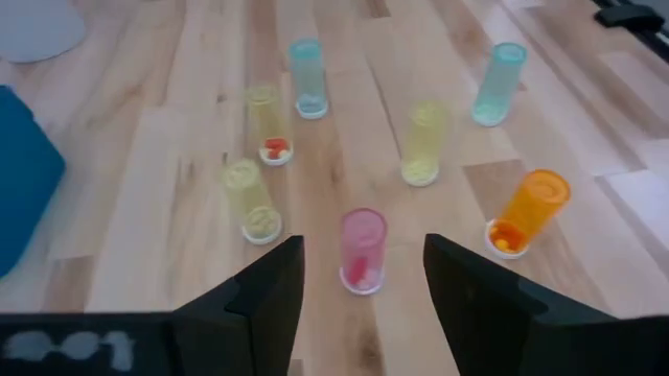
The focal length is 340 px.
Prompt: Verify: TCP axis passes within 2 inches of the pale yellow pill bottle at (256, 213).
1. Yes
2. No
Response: 2

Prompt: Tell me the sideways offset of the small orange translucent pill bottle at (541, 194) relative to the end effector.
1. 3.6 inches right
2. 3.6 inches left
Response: 1

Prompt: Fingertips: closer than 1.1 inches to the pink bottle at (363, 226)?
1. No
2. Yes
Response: 1

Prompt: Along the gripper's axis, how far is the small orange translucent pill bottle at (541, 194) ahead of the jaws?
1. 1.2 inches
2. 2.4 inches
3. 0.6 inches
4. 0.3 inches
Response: 2

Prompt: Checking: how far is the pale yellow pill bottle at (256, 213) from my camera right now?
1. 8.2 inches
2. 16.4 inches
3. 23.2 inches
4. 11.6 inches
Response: 1

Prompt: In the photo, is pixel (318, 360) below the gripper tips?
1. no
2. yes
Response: 2

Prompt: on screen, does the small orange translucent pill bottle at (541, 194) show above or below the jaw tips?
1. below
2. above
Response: 2

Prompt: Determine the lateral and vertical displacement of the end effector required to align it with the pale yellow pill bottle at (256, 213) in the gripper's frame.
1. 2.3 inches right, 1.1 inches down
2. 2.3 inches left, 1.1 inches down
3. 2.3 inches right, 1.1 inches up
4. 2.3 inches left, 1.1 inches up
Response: 2

